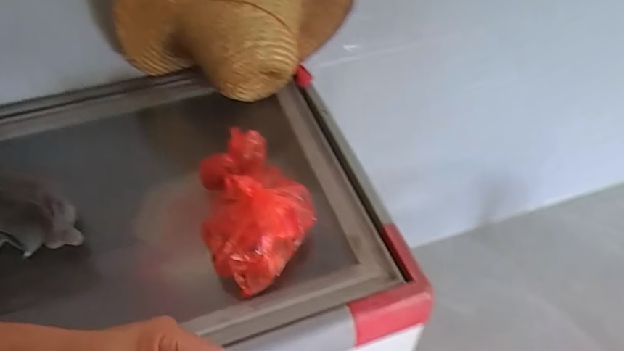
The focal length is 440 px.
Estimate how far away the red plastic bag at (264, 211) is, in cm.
51.8
